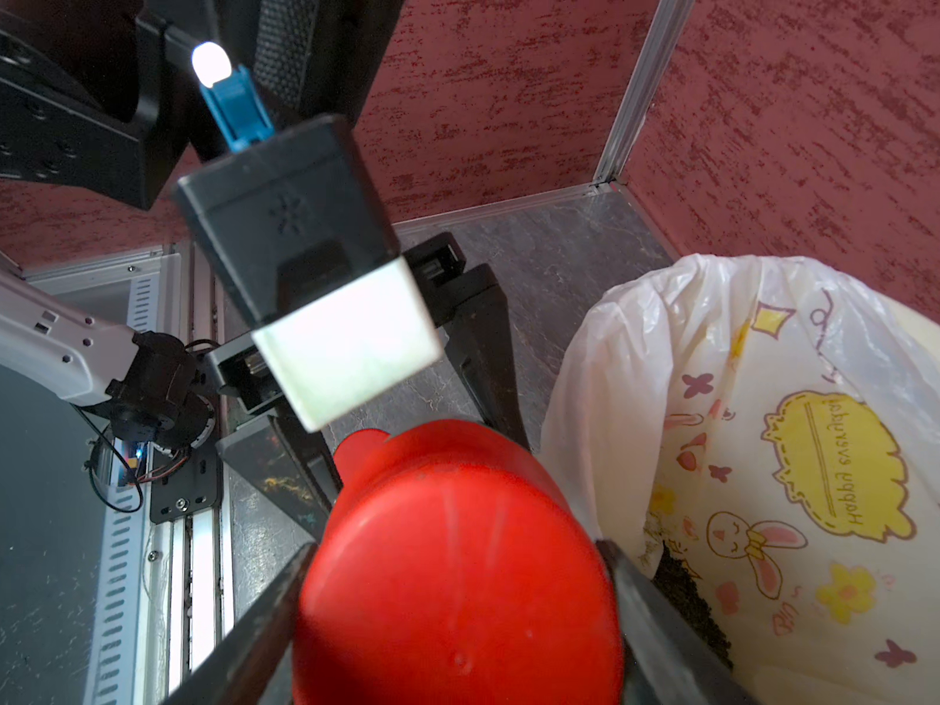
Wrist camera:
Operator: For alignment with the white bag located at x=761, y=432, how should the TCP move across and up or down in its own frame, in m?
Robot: Right: 0.218 m, then down: 0.089 m
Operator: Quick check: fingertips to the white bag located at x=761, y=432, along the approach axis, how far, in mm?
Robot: About 165 mm
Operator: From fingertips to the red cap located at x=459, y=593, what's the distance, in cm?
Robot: About 2.2 cm
